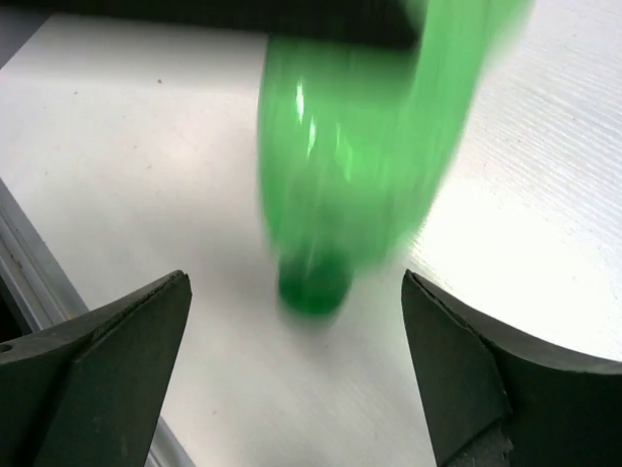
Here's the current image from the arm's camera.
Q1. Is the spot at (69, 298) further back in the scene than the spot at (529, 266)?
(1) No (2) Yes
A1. (2) Yes

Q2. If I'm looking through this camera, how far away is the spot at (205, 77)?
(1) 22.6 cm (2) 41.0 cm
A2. (2) 41.0 cm

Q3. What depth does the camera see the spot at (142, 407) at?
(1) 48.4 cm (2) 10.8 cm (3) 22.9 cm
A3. (2) 10.8 cm

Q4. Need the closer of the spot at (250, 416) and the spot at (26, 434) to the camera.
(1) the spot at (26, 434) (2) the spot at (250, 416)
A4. (1) the spot at (26, 434)

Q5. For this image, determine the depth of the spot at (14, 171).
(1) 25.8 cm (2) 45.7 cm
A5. (2) 45.7 cm

